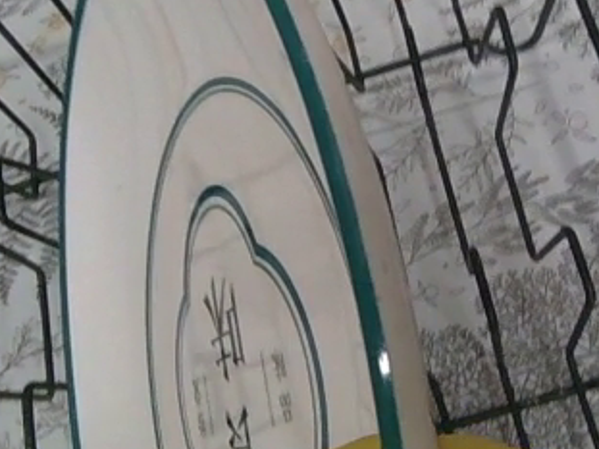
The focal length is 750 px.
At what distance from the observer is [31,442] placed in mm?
344

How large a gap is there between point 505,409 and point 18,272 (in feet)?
0.756

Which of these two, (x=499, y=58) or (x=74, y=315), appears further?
(x=499, y=58)

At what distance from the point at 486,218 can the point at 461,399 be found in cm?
7.6

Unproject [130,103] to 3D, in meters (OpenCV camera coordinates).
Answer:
(-0.041, -0.030, 0.190)

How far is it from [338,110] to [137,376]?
164 mm

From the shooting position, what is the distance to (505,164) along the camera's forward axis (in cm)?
31.7

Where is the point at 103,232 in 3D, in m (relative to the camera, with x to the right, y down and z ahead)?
(-0.054, 0.002, 0.221)

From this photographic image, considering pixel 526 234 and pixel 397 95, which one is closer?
pixel 526 234

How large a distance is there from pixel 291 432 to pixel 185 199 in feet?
0.203

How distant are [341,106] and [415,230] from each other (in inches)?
9.97

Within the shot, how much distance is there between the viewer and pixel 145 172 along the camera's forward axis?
195mm

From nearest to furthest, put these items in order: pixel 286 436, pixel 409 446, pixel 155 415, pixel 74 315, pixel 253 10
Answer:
pixel 409 446 → pixel 253 10 → pixel 286 436 → pixel 155 415 → pixel 74 315

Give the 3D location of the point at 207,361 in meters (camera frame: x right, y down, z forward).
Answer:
(-0.021, 0.031, 0.181)

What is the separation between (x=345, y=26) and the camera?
35.3 centimetres

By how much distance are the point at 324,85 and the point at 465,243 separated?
0.250 m

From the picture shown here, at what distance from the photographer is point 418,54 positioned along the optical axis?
1.120ft

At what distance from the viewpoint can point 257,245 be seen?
14.7cm

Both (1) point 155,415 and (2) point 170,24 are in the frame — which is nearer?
(2) point 170,24

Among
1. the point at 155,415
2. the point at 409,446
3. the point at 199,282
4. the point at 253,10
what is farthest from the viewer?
the point at 155,415

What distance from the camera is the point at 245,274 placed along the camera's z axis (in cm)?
15.5

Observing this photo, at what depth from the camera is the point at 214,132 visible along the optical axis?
0.155m

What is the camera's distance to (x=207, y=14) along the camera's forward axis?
140mm
